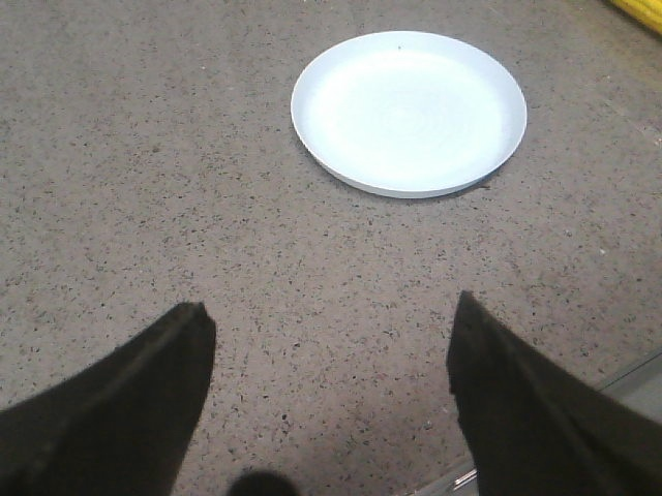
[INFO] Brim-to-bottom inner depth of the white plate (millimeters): 15
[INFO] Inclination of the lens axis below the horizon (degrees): 57
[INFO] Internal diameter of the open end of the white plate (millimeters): 175
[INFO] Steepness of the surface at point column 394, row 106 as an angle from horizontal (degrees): 1
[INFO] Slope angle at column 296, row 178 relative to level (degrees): 0
